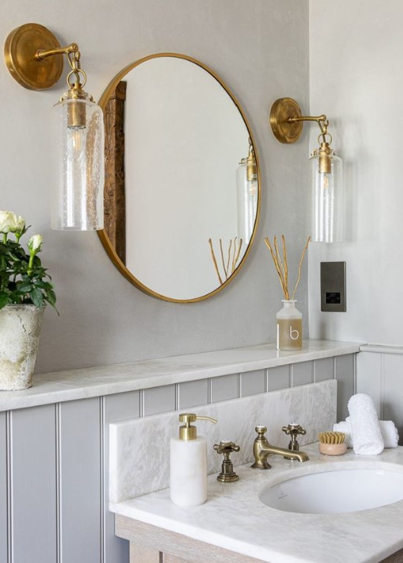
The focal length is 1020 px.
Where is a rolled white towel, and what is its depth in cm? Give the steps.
Position in the image: (384, 431)
Edges: (333, 429), (398, 435)
Size in pixels = sqrt((398 - 333)^2 + (435 - 429)^2) = 65 px
Physical size: about 15.3 cm
Depth = focal length * physical size / size in pixels = 1020 * 15.3 / 65 = 240.1 cm
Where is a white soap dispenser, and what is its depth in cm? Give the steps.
Position in the image: (189, 463)
Edges: (187, 505), (190, 413)
Size in pixels = sqrt((190 - 187)^2 + (505 - 413)^2) = 92 px
Physical size: about 18.0 cm
Depth = focal length * physical size / size in pixels = 1020 * 18.0 / 92 = 199.6 cm
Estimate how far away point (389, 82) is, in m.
2.64
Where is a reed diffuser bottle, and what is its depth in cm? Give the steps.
Position in the image: (289, 308)
Edges: (282, 235), (291, 349)
Size in pixels = sqrt((291 - 282)^2 + (349 - 235)^2) = 114 px
Physical size: about 28.4 cm
Depth = focal length * physical size / size in pixels = 1020 * 28.4 / 114 = 254.1 cm
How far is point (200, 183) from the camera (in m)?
2.44
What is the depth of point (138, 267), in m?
2.28
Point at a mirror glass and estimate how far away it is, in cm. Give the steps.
Position in the image: (177, 178)
Edges: (165, 53), (187, 300)
Size in pixels = sqrt((187 - 165)^2 + (300 - 53)^2) = 248 px
Physical size: about 57.5 cm
Depth = focal length * physical size / size in pixels = 1020 * 57.5 / 248 = 236.5 cm
